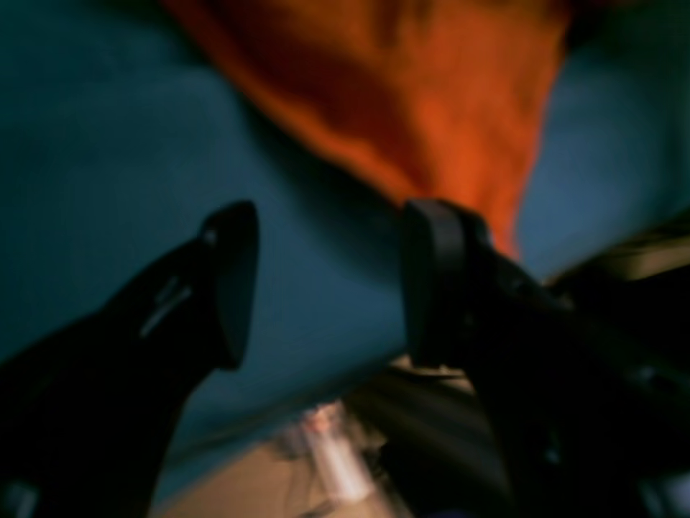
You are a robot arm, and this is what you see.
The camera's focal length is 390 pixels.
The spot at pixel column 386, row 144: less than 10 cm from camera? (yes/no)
No.
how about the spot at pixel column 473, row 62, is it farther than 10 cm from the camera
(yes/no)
Yes.
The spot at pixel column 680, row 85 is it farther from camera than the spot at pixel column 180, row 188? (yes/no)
Yes.
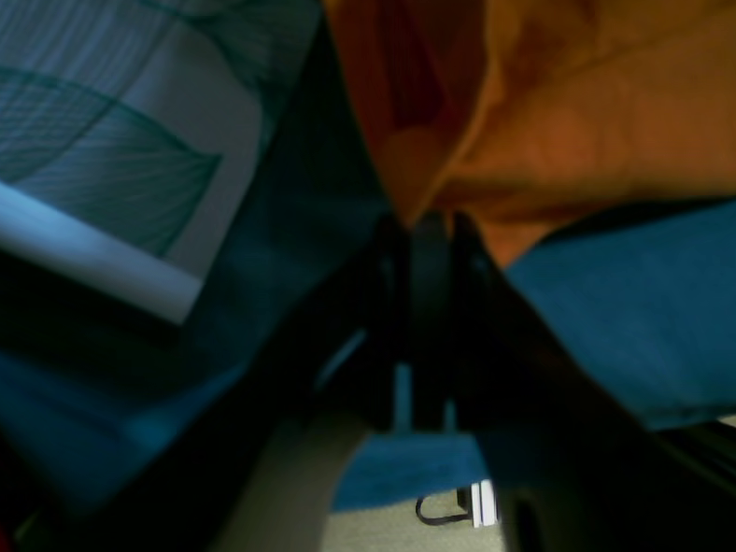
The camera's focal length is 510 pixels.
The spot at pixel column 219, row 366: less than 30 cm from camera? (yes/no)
Yes.
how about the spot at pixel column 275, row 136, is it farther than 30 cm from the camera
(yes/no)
No.
